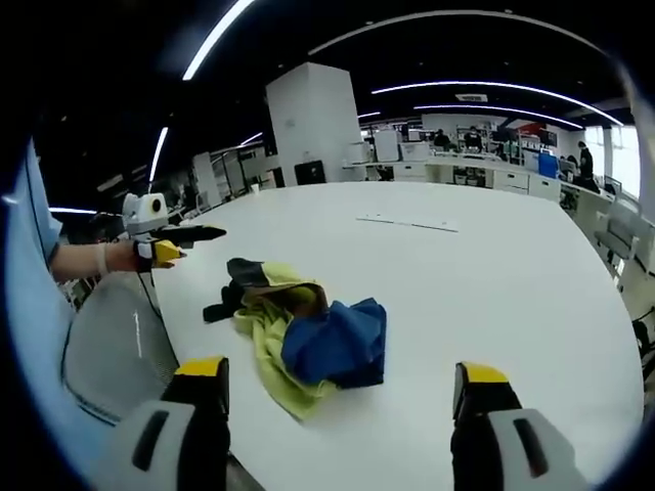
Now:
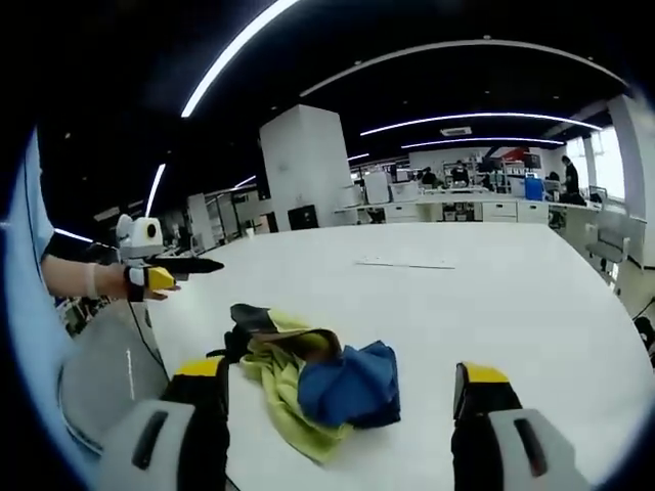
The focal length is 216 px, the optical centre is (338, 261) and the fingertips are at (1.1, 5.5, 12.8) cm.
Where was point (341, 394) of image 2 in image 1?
[322, 350]
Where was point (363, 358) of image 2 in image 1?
[350, 315]
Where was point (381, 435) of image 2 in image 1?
[362, 395]
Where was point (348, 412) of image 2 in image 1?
[328, 369]
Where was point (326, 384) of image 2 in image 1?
[308, 339]
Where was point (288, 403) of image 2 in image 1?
[274, 357]
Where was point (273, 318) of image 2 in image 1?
[266, 271]
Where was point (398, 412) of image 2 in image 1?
[382, 374]
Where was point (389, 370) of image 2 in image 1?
[376, 329]
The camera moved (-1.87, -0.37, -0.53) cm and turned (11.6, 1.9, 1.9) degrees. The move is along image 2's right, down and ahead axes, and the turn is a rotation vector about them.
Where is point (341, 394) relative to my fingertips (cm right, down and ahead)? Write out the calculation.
Same point in image 1: (322, 350)
Lens distortion: too large to triangulate
Estimated depth: about 15.9 cm
Right of the camera: about 0.3 cm
Down from the camera: about 11.3 cm
From the fingertips = (right, down, depth) - fingertips = (0.3, 11.3, 15.9) - (1.1, 5.5, 12.8) = (-0.8, 5.8, 3.1) cm
Would the fingertips close on that exact spot? no
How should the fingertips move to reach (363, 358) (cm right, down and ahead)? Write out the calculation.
Same point in image 1: (350, 315)
Lens distortion: too large to triangulate
Estimated depth: about 20.2 cm
Right of the camera: about 2.6 cm
Down from the camera: about 9.8 cm
From the fingertips = (right, down, depth) - fingertips = (2.6, 9.8, 20.2) - (1.1, 5.5, 12.8) = (1.5, 4.3, 7.4) cm
Would the fingertips close on that exact spot? no
